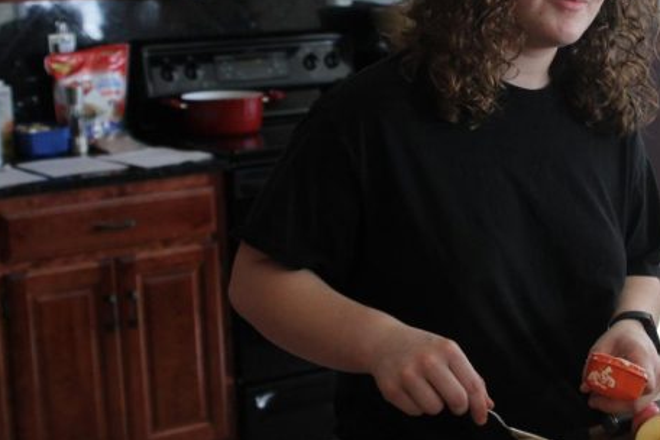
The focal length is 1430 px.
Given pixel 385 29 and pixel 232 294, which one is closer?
pixel 232 294

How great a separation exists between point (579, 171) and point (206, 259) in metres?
2.25

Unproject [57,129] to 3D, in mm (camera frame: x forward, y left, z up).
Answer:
(4065, 761, 254)

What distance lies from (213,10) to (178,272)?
39.0 inches

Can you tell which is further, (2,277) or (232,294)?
(2,277)

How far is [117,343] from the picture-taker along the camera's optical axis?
12.5ft

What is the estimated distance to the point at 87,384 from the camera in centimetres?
378

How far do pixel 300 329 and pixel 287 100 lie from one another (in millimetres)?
2954

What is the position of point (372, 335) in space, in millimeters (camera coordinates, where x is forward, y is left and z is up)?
(1546, -46, -124)

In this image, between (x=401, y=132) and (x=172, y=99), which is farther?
(x=172, y=99)

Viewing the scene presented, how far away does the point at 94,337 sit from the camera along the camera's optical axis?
376 centimetres

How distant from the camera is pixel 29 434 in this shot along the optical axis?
3.72 metres

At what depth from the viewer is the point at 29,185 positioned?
11.8 ft

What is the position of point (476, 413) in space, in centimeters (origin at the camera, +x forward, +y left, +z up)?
(145, -15, -20)

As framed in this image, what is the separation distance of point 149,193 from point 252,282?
7.09 ft

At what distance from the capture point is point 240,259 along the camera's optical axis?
5.53 ft

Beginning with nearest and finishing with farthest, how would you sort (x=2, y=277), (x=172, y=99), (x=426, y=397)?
(x=426, y=397)
(x=2, y=277)
(x=172, y=99)

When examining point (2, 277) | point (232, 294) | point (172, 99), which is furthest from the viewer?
point (172, 99)

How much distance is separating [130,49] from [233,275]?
2.67 metres

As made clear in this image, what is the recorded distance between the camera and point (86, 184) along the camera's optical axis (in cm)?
369

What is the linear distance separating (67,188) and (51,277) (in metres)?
0.23

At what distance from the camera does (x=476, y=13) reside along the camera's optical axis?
1.63 metres

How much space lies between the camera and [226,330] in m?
3.96
